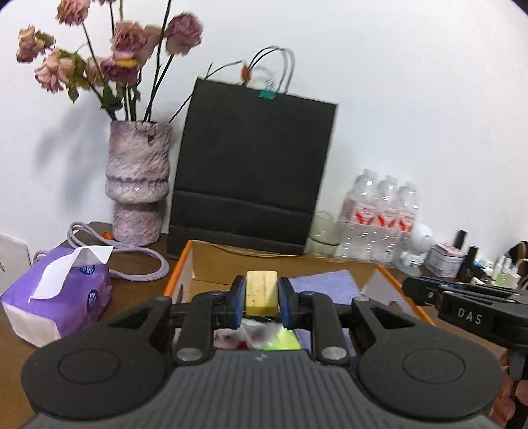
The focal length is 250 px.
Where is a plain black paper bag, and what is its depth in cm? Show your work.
Location: (251, 160)
Edge pixels: (177, 165), (318, 192)
Size in the image = √((318 − 177)² + (192 − 165)²) = 144 px
Actual size ≈ 24.6 cm
Distance = focal length × actual size ÷ size in the image = 250 × 24.6 ÷ 144 = 42.7 cm
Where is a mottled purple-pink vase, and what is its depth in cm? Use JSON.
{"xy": [138, 151], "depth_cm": 37.2}
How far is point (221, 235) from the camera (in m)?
0.44
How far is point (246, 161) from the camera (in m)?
0.41
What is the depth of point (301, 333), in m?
0.26
